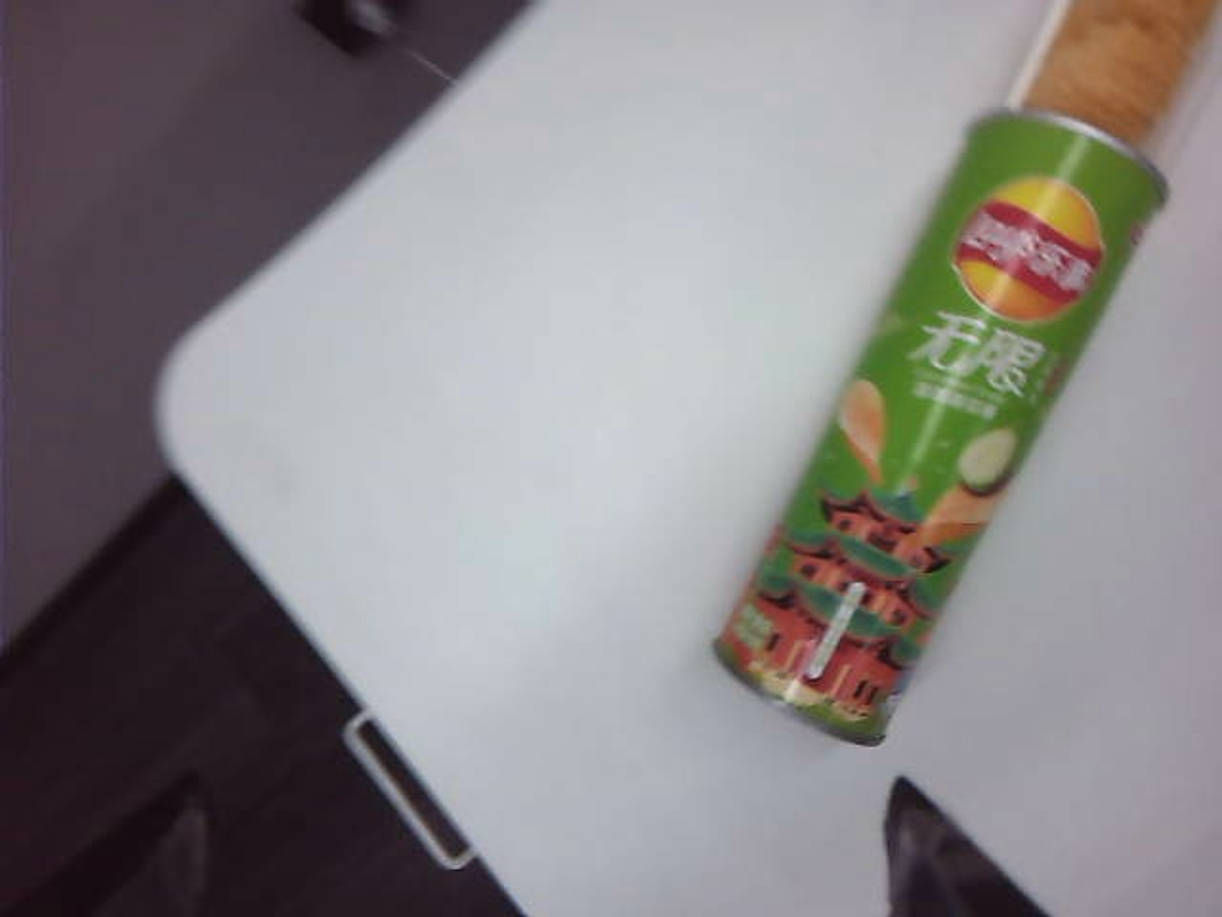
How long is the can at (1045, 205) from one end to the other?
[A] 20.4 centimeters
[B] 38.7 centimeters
A
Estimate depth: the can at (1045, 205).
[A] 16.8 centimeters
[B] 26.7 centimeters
B
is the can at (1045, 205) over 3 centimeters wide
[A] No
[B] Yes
B
